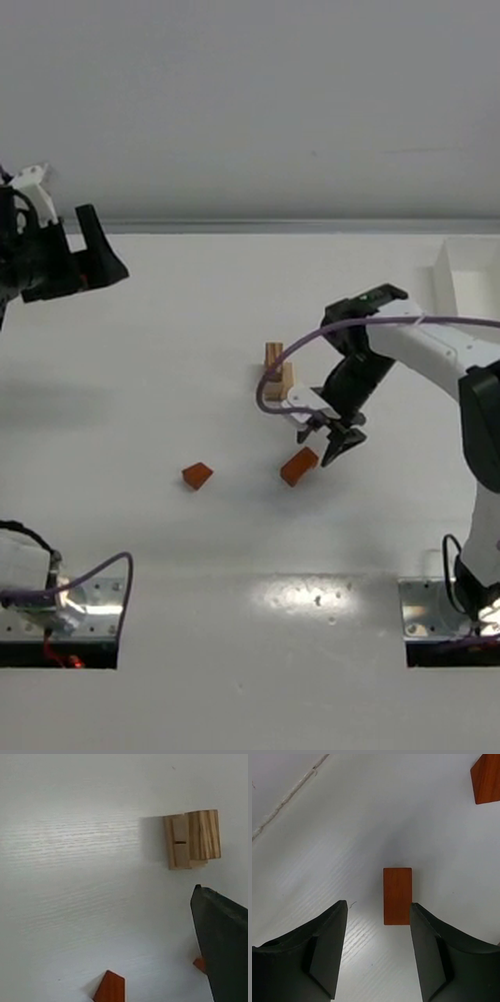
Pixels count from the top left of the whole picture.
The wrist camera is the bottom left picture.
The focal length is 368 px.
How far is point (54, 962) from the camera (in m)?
0.441
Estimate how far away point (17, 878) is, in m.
0.424
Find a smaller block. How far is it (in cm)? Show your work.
Position in the image: (111, 995)
Edges: (97, 987), (125, 1001)
Size in the image = sqrt((125 - 97)**2 + (1001 - 987)**2) = 31 px
Physical size ~ 3.9 cm
Distance = focal length * physical size / size in the image = 368 * 3.9 / 31 = 46.3 cm
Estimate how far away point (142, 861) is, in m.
0.489
